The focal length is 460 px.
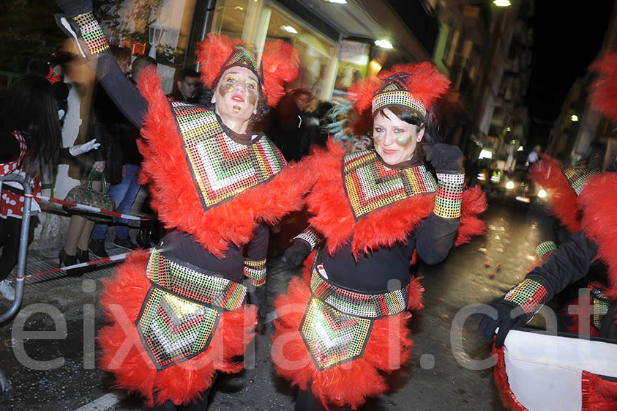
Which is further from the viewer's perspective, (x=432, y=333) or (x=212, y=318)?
(x=432, y=333)

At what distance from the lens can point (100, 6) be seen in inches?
237

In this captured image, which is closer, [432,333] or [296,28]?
[432,333]

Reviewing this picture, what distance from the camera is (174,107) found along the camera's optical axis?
216 centimetres

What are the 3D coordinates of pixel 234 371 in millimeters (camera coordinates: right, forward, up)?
(-379, 2339, -851)

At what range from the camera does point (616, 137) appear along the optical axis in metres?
2.31

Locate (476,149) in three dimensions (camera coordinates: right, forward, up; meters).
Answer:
(14.72, 39.84, 4.93)

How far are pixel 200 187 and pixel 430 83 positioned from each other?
1293 mm

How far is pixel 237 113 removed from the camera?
7.51ft

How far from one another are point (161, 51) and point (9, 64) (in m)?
1.99

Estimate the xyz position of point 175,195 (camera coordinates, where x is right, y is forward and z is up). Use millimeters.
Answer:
(-624, 2138, 48)

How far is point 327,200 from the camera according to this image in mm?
2447

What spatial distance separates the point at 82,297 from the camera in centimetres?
440

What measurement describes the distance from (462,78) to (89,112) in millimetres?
23577

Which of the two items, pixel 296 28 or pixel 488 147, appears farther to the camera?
pixel 488 147

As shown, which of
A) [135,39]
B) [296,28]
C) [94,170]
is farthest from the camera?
[296,28]

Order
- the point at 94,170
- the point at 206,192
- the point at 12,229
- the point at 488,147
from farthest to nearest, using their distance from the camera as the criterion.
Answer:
the point at 488,147
the point at 94,170
the point at 12,229
the point at 206,192

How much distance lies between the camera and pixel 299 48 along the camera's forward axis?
35.3ft

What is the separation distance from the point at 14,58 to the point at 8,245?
2646 millimetres

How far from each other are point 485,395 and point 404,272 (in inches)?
94.4

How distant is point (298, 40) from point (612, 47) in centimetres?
898

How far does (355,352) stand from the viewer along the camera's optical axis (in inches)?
94.3

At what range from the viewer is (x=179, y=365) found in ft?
7.18
